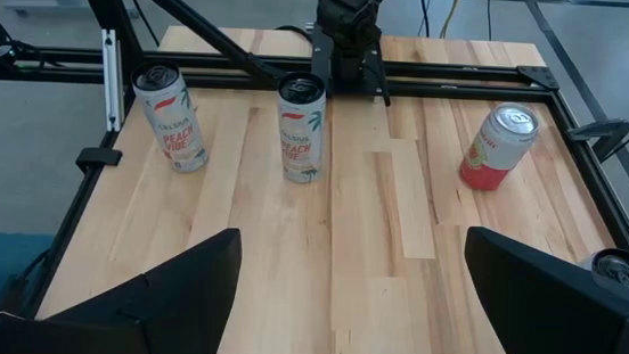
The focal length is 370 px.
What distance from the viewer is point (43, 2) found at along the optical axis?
2207mm

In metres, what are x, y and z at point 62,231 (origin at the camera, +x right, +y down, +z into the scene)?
(-0.322, 0.070, 0.474)

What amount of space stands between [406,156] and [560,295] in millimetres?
508

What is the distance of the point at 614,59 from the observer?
2131 mm

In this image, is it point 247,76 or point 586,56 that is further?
point 586,56

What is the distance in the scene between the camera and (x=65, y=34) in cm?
209.2

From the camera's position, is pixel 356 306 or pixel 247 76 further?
pixel 247 76

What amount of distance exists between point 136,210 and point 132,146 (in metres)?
0.117

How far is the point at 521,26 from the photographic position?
91.26 inches

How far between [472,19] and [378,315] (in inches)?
96.20

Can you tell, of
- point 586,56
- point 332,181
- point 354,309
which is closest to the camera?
point 354,309

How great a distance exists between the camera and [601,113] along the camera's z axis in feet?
6.093

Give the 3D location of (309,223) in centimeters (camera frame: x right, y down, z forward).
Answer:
(-0.6, 6.2, 49.3)

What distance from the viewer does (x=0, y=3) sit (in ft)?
7.178

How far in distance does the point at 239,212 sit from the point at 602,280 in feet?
1.505

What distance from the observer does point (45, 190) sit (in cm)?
145.0

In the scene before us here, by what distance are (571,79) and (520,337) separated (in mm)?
2456

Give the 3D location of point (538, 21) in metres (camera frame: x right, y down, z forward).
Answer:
(1.471, -1.025, 2.361)

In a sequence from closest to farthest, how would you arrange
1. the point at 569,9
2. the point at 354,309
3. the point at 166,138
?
the point at 354,309 < the point at 166,138 < the point at 569,9

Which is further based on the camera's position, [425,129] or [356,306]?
[425,129]

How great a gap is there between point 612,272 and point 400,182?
27.8 centimetres

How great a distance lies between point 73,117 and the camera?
1.686 metres

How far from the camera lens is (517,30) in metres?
2.291
